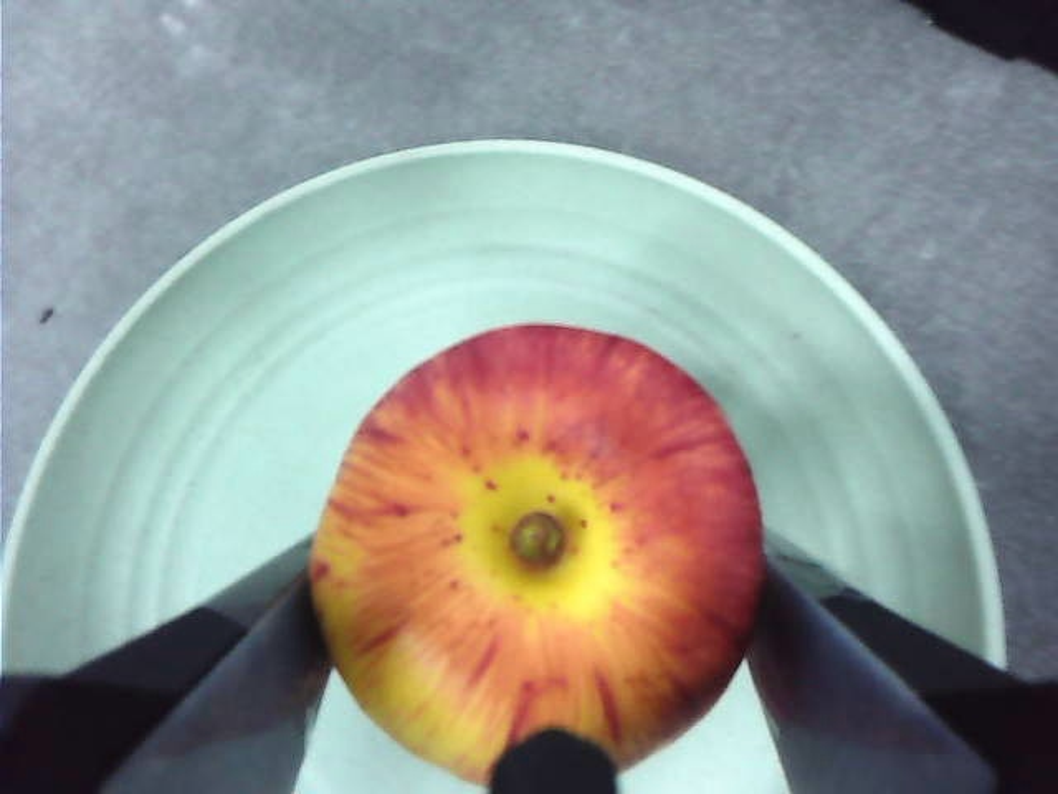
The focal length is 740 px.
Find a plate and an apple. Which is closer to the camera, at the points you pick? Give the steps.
Plate: pixel (189, 459), depth ≈ 19.0 cm
Apple: pixel (538, 558), depth ≈ 9.4 cm
Compare the depths: 9.4 < 19.0
Closer to the camera: apple
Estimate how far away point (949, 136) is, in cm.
19.0
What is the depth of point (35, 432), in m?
0.20
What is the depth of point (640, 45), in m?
0.21
